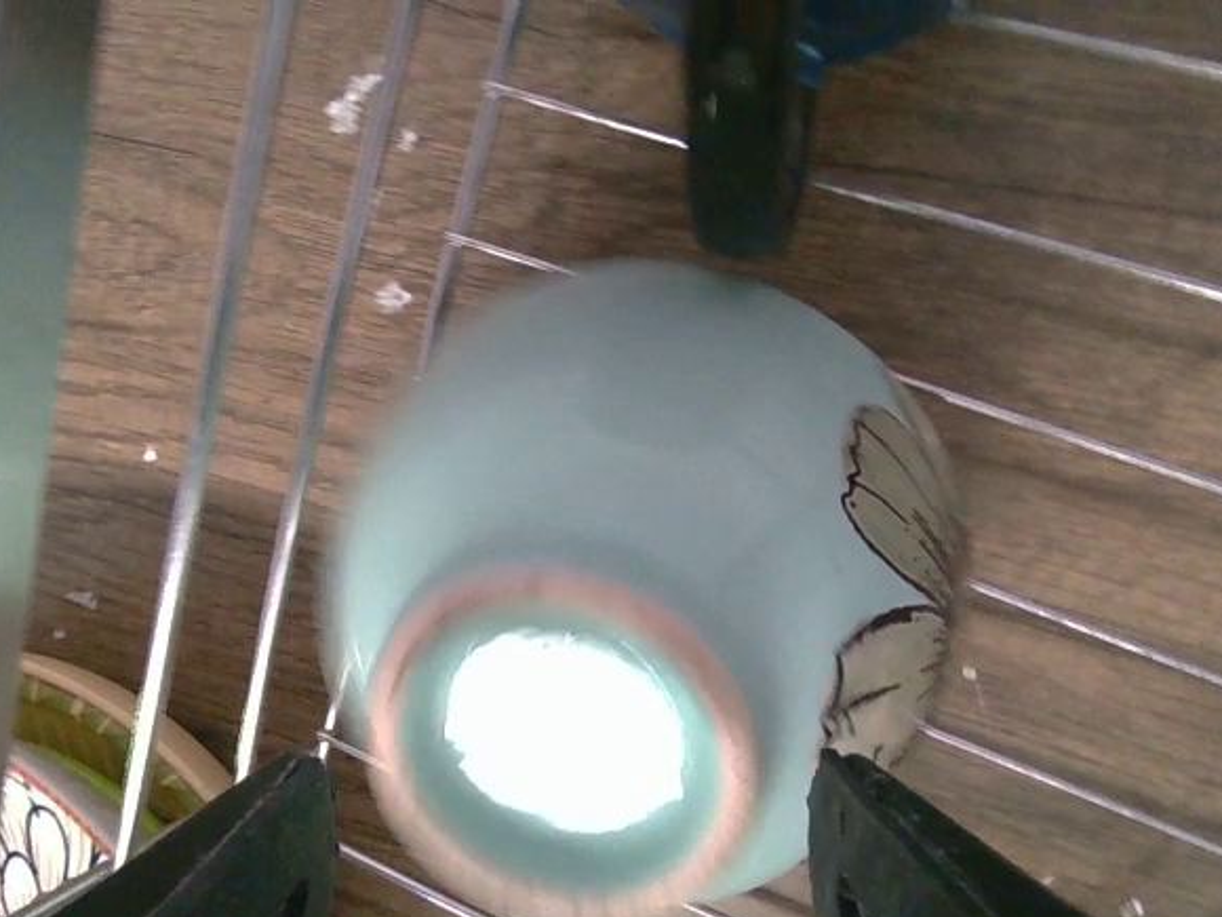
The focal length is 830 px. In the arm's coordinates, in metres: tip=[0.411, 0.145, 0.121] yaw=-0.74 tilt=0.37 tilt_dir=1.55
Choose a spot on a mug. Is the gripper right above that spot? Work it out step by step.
Mug: at (588, 728)
Spot straight below the gripper: (590, 764)
Error right in the image ≈ 0.000 m
Error up in the image ≈ 0.005 m
Image right, in the arm's axes = (cos(yaw), sin(yaw)) = (cos(-0.74), sin(-0.74)) = (0.738, -0.674)
Image up, in the arm's axes = (-sin(yaw), cos(yaw)) = (0.674, 0.738)
Move = error right * image right + error up * image up = 0.000 * (0.738, -0.674) + 0.005 * (0.674, 0.738) = (0.003, 0.004) m
New position = tip + move = (0.411, 0.145) + (0.003, 0.004) = (0.414, 0.149) m
Length of the move = sqrt(0.003^2 + 0.004^2) = 0.005 m
Lined up (within 0.02 m)? 0.005 < 0.02, so yes
